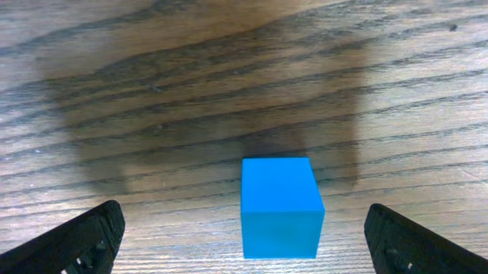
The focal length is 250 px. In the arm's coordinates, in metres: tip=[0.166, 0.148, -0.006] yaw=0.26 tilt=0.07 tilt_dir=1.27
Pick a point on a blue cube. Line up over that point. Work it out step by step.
Blue cube: at (281, 205)
Where the gripper would land: (245, 213)
Error right in the picture ≈ 0.012 m
Error up in the picture ≈ 0.018 m
Picture right, in the arm's axes = (cos(yaw), sin(yaw)) = (cos(0.26), sin(0.26)) = (0.966, 0.257)
Picture up, in the arm's axes = (-sin(yaw), cos(yaw)) = (-0.257, 0.966)
Move = error right × picture right + error up × picture up = 0.012 × (0.966, 0.257) + 0.018 × (-0.257, 0.966) = (0.007, 0.020) m
Target = tip + move = (0.166, 0.148) + (0.007, 0.020) = (0.173, 0.168) m
Length of the move = √(0.007² + 0.020²) = 0.021 m
Lined up before the move (within 0.02 m)? 0.021 ≥ 0.02, so no
